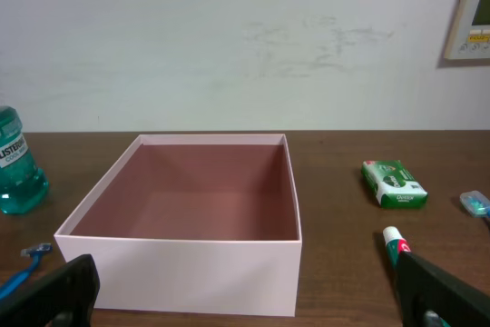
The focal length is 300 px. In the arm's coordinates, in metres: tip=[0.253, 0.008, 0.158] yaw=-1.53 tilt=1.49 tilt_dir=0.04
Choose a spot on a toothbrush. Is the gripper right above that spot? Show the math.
Toothbrush: pixel (475, 203)
Going straight down, the gripper lands: below the image
Offset right in the image ≈ 0.295 m
Offset up in the image ≈ 0.236 m
Image right, in the arm's axes = (cos(yaw), sin(yaw)) = (cos(-1.53), sin(-1.53)) = (0.041, -0.999)
Image up, in the arm's axes = (-sin(yaw), cos(yaw)) = (0.999, 0.041)
Move = offset right * image right + offset up * image up = 0.295 * (0.041, -0.999) + 0.236 * (0.999, 0.041) = (0.248, -0.285) m
New position = tip + move = (0.253, 0.008) + (0.248, -0.285) = (0.501, -0.277) m
Length of the move = sqrt(0.248^2 + (-0.285)^2) = 0.378 m
Lined up (within 0.02 m)? 0.378 >= 0.02, so no
